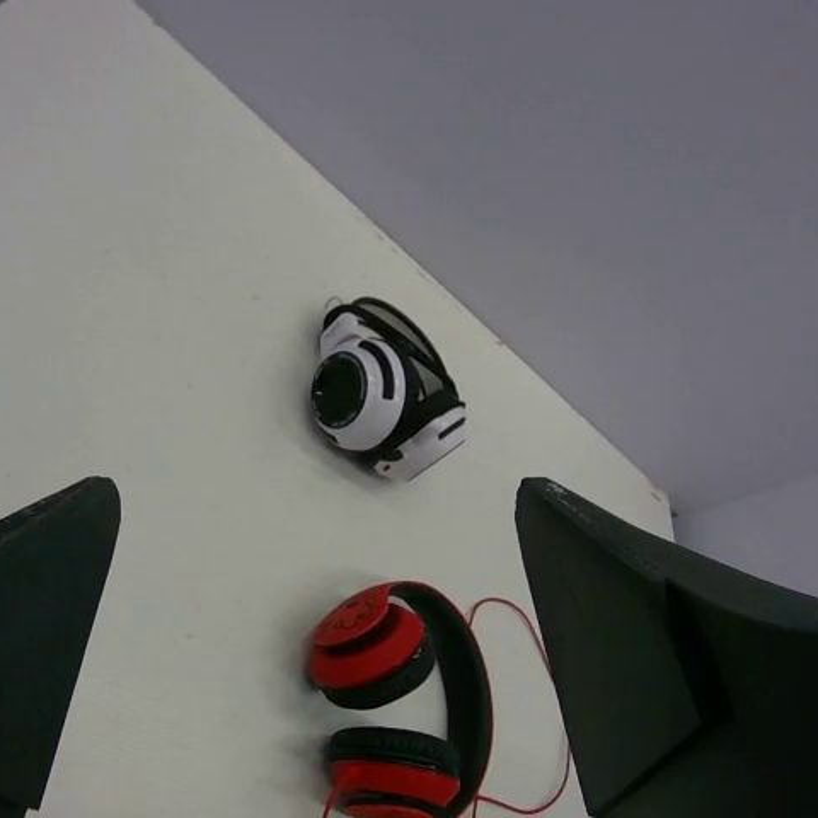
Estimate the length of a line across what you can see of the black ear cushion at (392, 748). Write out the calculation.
True span ≈ 8.5 cm
Endpoints: (329, 741), (457, 756)
Span in the image = √((457 − 329)² + (756 − 741)²) = 129 px
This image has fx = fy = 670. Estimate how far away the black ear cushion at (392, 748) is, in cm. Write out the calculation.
Distance from the camera = focal length × true span ÷ span in the image = 670 × 8.5 ÷ 129 = 44.1 cm
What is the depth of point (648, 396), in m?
0.943
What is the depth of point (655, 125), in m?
0.669
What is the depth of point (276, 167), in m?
0.716
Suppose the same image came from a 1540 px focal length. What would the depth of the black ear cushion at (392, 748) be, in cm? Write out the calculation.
Distance from the camera = focal length × true span ÷ span in the image = 1540 × 8.5 ÷ 129 = 101.5 cm
